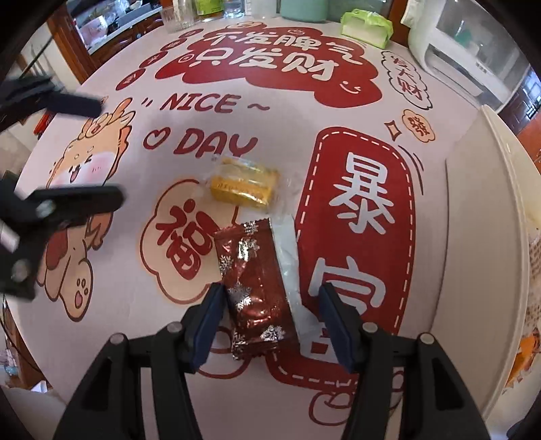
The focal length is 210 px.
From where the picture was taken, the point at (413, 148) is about 6.1 in away.
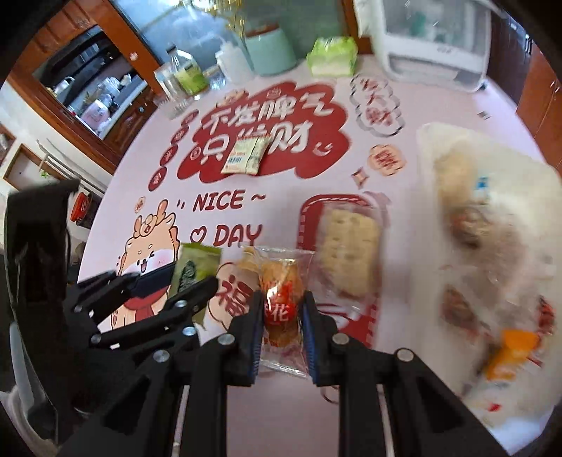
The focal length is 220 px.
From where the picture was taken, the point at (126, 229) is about 14.3 in away.
